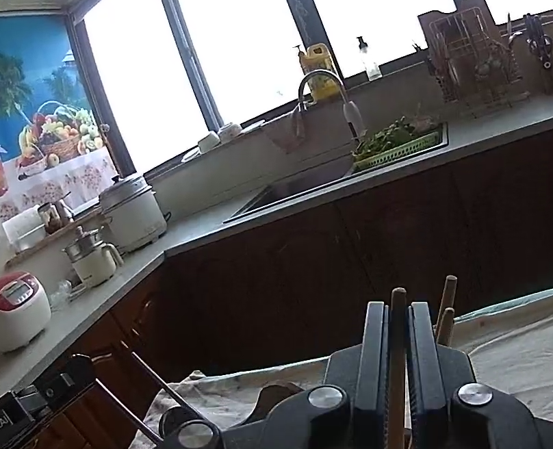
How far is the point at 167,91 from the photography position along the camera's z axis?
220.0cm

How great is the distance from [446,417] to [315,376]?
0.464m

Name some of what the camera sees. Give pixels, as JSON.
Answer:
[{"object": "wooden chopstick", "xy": [397, 447]}]

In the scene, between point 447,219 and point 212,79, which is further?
point 212,79

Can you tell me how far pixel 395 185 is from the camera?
3.804 feet

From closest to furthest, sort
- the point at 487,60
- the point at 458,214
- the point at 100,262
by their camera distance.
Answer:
the point at 458,214, the point at 487,60, the point at 100,262

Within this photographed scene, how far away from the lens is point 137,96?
2285 millimetres

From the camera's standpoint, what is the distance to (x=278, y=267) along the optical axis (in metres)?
1.414

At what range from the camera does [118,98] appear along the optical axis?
233.7cm

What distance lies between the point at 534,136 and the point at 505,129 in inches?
3.49

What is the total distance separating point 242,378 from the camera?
584 mm

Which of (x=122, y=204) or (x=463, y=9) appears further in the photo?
(x=122, y=204)

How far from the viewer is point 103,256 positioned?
1.553 metres

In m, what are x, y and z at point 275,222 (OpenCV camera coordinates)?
(-0.003, -0.007, 1.349)

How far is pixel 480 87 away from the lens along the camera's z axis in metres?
1.300

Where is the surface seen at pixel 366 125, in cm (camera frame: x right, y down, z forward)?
(34.8, -39.1, 161.0)

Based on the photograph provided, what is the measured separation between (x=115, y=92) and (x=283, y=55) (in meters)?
1.096

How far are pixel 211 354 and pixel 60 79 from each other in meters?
1.714
